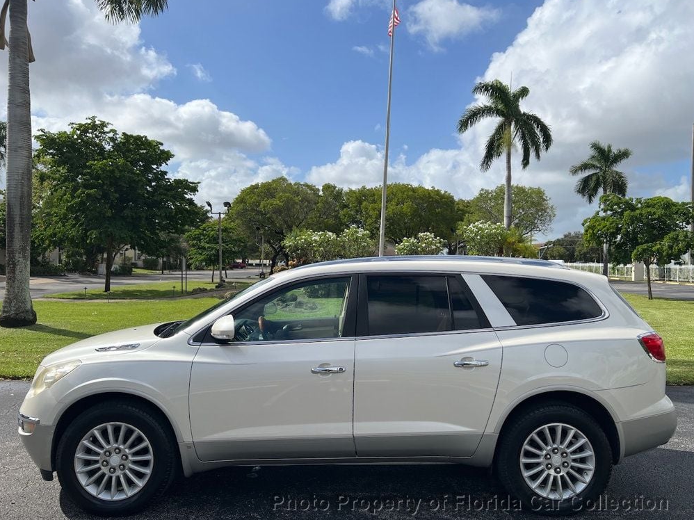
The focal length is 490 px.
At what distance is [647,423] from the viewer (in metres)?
3.39

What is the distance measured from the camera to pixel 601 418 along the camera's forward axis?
3415 millimetres

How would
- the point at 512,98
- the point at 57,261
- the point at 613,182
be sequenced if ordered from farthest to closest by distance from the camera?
the point at 57,261
the point at 613,182
the point at 512,98

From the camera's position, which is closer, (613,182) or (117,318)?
(117,318)

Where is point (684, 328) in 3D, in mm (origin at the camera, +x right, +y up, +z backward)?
(9258, -1877, -13297)

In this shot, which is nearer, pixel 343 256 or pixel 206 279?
pixel 343 256

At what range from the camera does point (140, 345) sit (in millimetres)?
3438

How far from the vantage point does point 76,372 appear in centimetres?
330

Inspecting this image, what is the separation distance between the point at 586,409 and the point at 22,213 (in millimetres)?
12162

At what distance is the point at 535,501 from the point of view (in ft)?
10.9

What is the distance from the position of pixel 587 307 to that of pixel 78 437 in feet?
12.0

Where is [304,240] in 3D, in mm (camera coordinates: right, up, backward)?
(-2027, 924, -23391)

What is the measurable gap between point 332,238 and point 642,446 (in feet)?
67.6

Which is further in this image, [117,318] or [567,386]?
[117,318]

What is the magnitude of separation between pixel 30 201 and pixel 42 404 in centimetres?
976

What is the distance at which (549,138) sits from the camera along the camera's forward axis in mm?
30724

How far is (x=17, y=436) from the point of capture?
4.74 metres

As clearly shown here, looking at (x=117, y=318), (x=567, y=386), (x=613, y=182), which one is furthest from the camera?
(x=613, y=182)

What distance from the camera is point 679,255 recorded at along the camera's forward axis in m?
23.5

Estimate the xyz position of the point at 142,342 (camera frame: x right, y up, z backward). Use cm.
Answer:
(-147, -59, -349)

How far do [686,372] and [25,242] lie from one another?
13.6m

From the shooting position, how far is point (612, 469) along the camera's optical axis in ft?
13.4

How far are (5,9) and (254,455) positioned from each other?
13.4 meters
